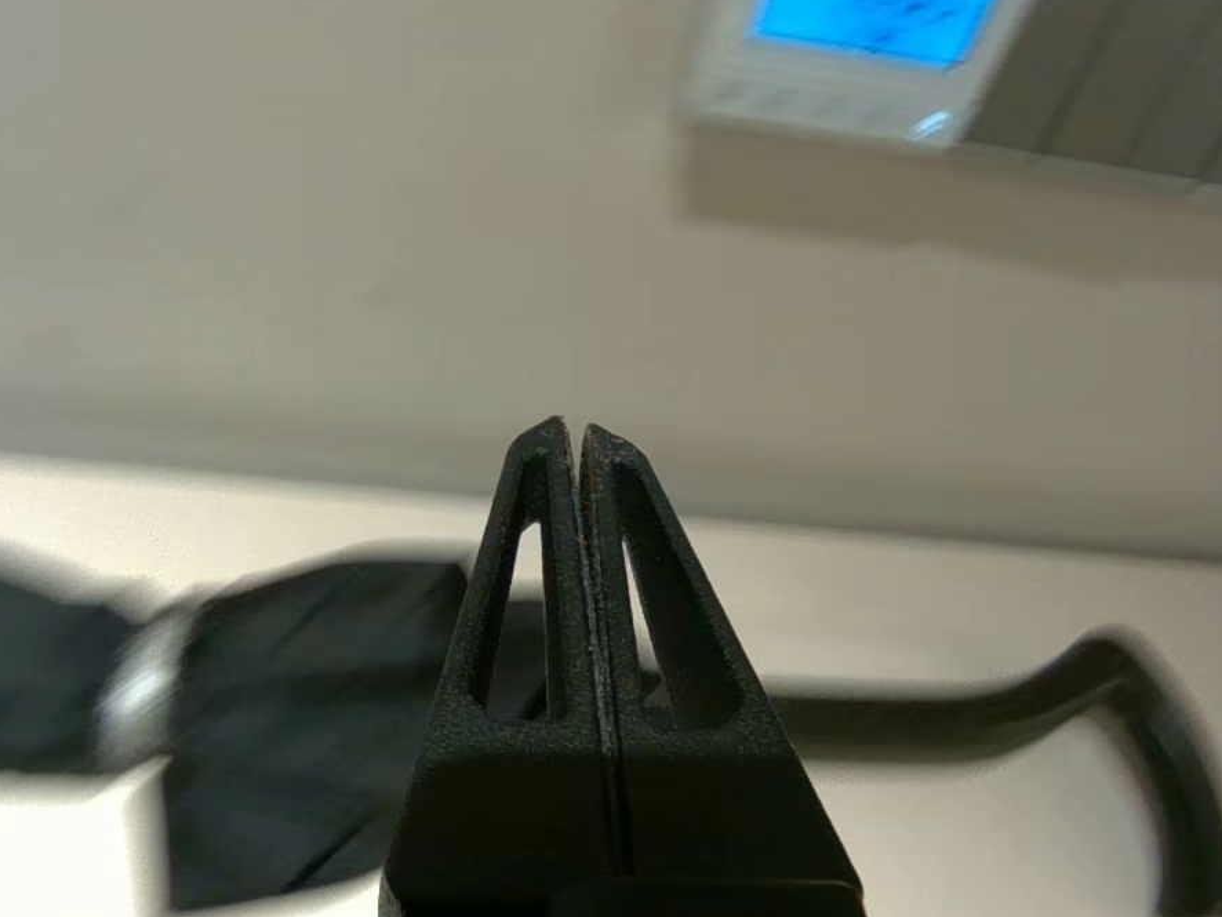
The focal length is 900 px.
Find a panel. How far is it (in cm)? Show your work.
Location: (720, 57)
Edge pixels: (693, 60), (1000, 60)
Span in pixels = 1000 - 693 = 307 px
Actual span ≈ 9.4 cm
Distance = focal length · actual span / span in pixels = 900 · 9.4 / 307 = 27.6 cm
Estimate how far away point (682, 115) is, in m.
0.30
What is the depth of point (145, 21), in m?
0.28
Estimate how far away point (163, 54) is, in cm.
28.3
